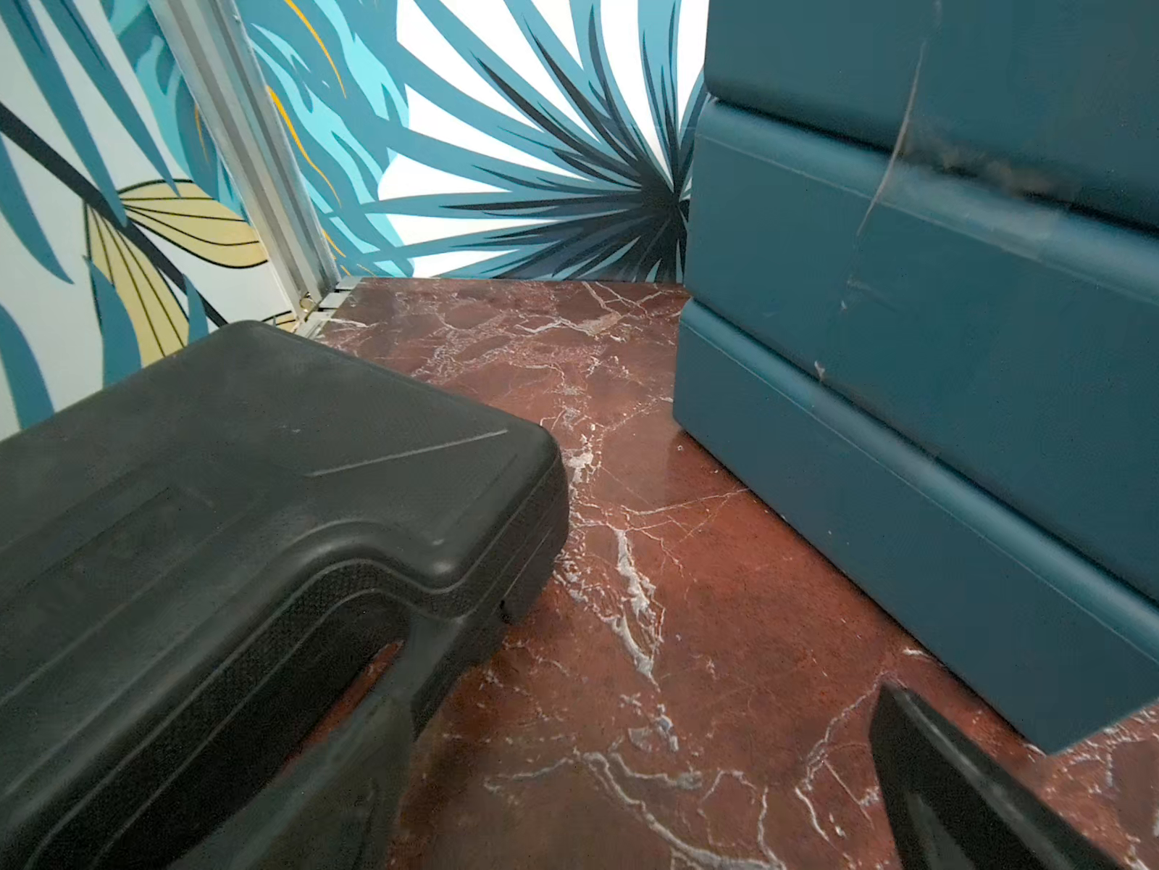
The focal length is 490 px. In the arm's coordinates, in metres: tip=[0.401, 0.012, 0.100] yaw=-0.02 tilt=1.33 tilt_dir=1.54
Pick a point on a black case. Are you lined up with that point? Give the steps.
Black case: pixel (272, 509)
Spot straight below the gripper: (626, 834)
Gap right in the image ≈ -0.116 m
Gap up in the image ≈ 0.064 m
Image right, in the arm's axes = (cos(yaw), sin(yaw)) = (cos(-0.02), sin(-0.02)) = (1.000, -0.020)
Image up, in the arm's axes = (-sin(yaw), cos(yaw)) = (0.020, 1.000)
Move = gap right × image right + gap up × image up = -0.116 × (1.000, -0.020) + 0.064 × (0.020, 1.000) = (-0.115, 0.066) m
Target = tip + move = (0.401, 0.012) + (-0.115, 0.066) = (0.286, 0.078) m
Distance to move = √((-0.115)² + 0.066²) = 0.133 m
Lined up (within 0.02 m)? 0.133 ≥ 0.02, so no
